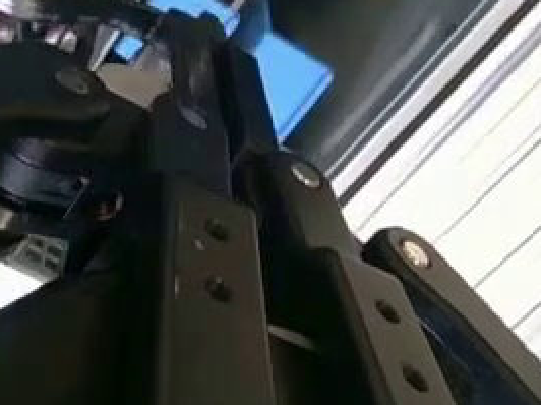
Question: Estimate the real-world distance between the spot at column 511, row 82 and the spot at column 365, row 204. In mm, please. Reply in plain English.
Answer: Taking depth into account, the spot at column 511, row 82 and the spot at column 365, row 204 are 95 millimeters apart.

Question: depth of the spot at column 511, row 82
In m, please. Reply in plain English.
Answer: From the lens, the spot at column 511, row 82 is about 0.392 meters away.

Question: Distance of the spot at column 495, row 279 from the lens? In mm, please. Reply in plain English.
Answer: Looking through the camera, the spot at column 495, row 279 is about 462 millimeters away.

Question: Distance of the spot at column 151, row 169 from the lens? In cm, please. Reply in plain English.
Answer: In camera coordinates, the spot at column 151, row 169 has a depth of 10.4 centimeters.

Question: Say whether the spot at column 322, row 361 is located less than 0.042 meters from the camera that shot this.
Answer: Nope.

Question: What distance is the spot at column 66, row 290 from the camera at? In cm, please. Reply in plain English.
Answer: In this image, the depth of the spot at column 66, row 290 is roughly 8.5 centimeters.

